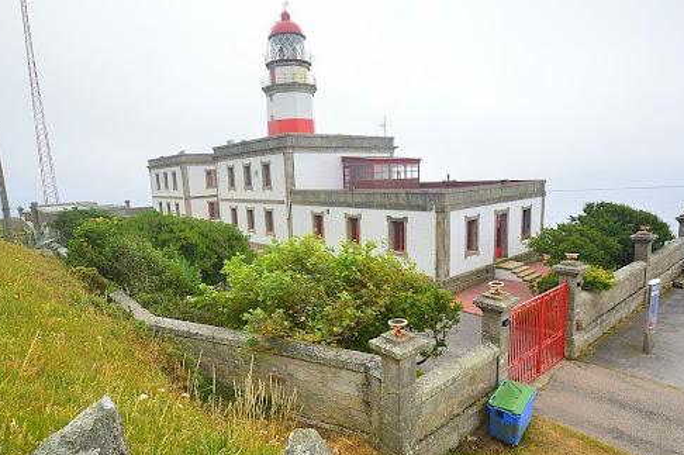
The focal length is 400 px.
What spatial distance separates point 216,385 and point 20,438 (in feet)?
16.0

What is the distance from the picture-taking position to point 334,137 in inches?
961

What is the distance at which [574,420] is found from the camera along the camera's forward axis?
316 inches

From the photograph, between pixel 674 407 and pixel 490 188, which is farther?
pixel 490 188

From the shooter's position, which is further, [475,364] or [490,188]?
[490,188]

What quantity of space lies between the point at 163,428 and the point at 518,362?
784 centimetres

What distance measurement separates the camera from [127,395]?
464 centimetres

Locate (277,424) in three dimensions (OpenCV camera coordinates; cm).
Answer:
(-100, 304, 615)

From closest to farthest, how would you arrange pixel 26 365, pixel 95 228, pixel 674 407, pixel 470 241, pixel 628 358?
pixel 26 365 < pixel 674 407 < pixel 628 358 < pixel 95 228 < pixel 470 241

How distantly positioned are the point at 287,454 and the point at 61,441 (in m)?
1.76

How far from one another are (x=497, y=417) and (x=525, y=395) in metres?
0.70

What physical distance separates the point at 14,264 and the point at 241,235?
7105 millimetres

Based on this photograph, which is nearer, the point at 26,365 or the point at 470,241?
the point at 26,365

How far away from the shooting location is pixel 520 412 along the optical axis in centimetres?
703

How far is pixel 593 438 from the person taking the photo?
732 cm

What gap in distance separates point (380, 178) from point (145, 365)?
67.6 feet

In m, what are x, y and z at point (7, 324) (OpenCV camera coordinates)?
(-4.73, 1.37, 5.59)

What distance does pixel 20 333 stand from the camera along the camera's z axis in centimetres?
544

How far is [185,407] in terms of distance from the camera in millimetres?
5033

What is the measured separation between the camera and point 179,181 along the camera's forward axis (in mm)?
33949

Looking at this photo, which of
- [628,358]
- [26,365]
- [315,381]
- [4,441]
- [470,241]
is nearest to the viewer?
[4,441]

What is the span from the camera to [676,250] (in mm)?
16468

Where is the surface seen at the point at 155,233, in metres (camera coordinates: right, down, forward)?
(-6.89, 0.20, 14.65)
